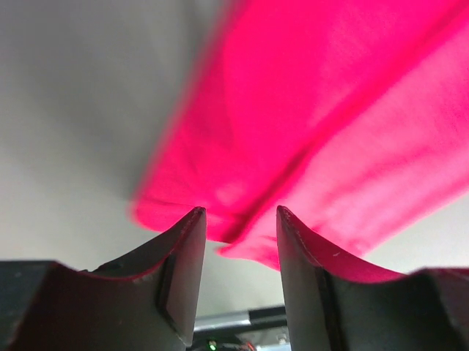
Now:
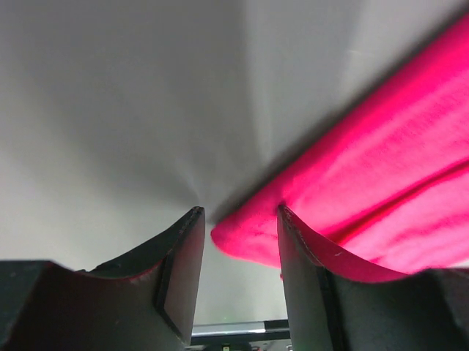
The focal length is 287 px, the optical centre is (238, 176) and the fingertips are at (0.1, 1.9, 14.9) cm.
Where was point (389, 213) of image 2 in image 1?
[303, 170]
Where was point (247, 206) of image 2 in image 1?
[153, 173]
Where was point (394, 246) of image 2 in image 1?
[328, 207]
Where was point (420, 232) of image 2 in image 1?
[348, 188]
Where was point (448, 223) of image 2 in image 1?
[372, 174]
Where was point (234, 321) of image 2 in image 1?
[215, 313]
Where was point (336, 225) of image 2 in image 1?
[251, 194]
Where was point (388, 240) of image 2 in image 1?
[319, 202]
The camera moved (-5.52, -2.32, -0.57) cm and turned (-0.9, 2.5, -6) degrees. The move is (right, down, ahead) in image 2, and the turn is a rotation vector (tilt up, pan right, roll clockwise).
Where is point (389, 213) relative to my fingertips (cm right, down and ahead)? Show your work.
Same point in image 1: (303, 170)
Lens distortion: small
With the camera's turn undone = (303, 170) rotated by (0.9, -2.5, 6) degrees = (290, 172)
Shift in x = 290 - 389 = -99 px
Pixels from centre = 290 - 238 = 52 px
Depth = (focal length * move right - pixels from centre * move ahead) / shift = (287 * (-5.52) - 52 * (-0.57)) / (-99) = (-1584.24 - (-29.64)) / (-99) = -1554.6 / (-99) = 15.7 cm
Right of the camera ≈ 8.4 cm
Down from the camera ≈ 2.1 cm
Offset = (right, down, depth) - fingertips = (8.4, 2.1, 15.7) - (0.1, 1.9, 14.9) = (8.3, 0.2, 0.8) cm
Between the fingers? no
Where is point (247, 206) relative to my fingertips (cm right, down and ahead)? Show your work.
Same point in image 1: (153, 173)
Lens distortion: small
With the camera's turn undone = (153, 173) rotated by (0.9, -2.5, 6) degrees = (140, 159)
Shift in x = 140 - 247 = -107 px
Pixels from centre = 140 - 238 = -98 px
Depth = (focal length * move right - pixels from centre * move ahead) / shift = (287 * (-5.52) - (-98) * (-0.57)) / (-107) = (-1584.24 - 55.86) / (-107) = -1640.1 / (-107) = 15.3 cm
Right of the camera = (x - centre x) * depth / focal length = (247 - 238) * 15.3 / 287 = 0.5 cm
Down from the camera = (y - centre y) * depth / focal length = (206 - 176) * 15.3 / 287 = 1.6 cm
Offset = (right, down, depth) - fingertips = (0.5, 1.6, 15.3) - (0.1, 1.9, 14.9) = (0.4, -0.3, 0.4) cm
Between the fingers? yes
